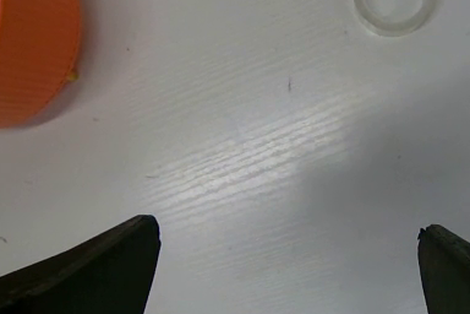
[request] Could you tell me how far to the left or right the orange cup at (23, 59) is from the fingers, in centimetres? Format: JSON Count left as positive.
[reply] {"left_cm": 15.1}
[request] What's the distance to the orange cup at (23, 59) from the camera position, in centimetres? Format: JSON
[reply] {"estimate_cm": 26.5}
